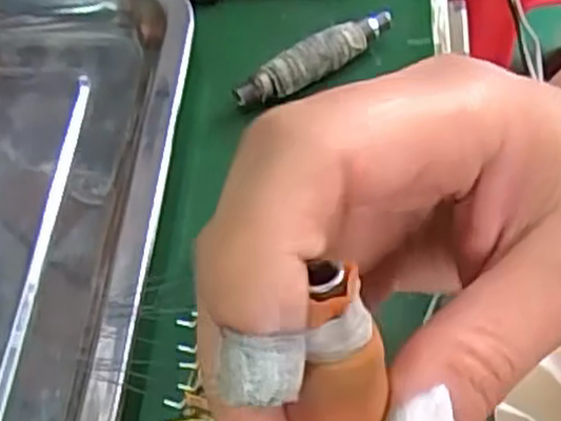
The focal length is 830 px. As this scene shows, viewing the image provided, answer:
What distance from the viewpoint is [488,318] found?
0.15 metres

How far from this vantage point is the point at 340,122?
128 mm

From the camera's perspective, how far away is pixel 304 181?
4.78 inches

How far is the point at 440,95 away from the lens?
14.0 cm

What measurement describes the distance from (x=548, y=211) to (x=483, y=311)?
0.02m

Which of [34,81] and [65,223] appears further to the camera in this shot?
[34,81]

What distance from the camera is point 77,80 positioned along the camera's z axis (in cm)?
35.5

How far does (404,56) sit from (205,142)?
93 mm

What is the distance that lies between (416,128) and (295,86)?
200 mm

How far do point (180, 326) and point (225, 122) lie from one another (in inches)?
4.04

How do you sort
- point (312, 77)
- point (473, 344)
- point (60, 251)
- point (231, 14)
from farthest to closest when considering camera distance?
point (231, 14) > point (312, 77) > point (60, 251) > point (473, 344)

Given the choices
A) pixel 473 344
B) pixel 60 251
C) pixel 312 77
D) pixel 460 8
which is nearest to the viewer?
pixel 473 344

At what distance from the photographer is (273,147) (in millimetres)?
124

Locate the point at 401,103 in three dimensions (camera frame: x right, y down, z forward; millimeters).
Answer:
(20, -17, 135)

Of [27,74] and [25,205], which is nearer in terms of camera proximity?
[25,205]

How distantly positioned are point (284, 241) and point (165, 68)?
0.769ft

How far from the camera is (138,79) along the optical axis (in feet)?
1.15

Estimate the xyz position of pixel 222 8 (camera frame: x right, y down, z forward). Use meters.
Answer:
(-0.026, -0.090, 0.373)

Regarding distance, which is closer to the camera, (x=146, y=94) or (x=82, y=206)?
(x=82, y=206)

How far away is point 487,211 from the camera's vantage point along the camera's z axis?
5.97 inches

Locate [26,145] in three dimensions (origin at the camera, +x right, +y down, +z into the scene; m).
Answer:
(-0.101, -0.026, 0.333)

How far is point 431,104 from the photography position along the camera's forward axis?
138mm
